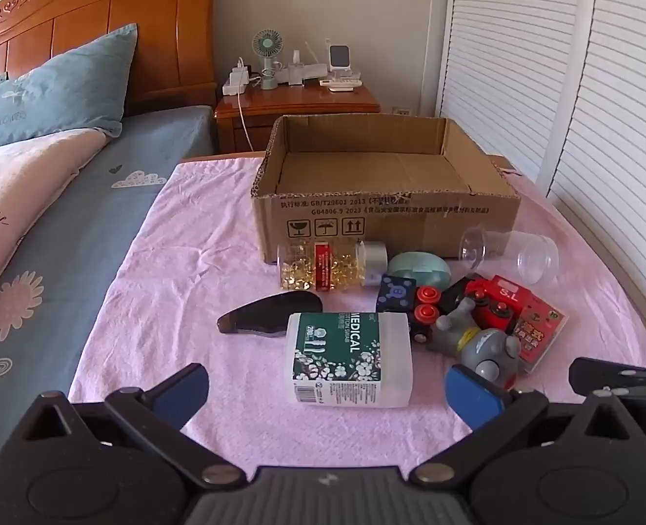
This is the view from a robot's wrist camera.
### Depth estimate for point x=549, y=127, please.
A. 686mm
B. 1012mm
A.

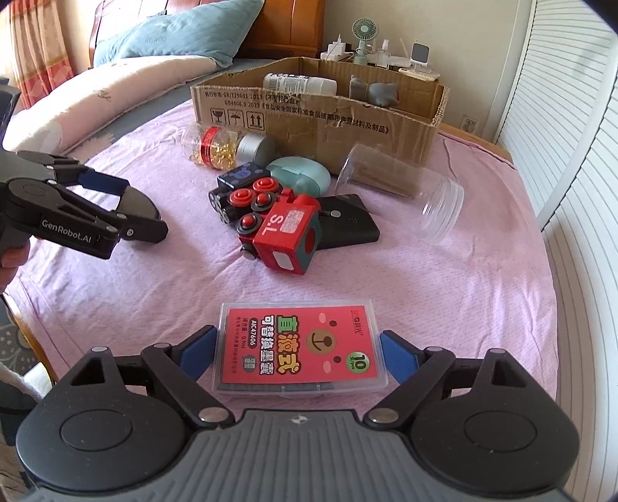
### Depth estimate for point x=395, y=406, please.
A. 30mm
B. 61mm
B.

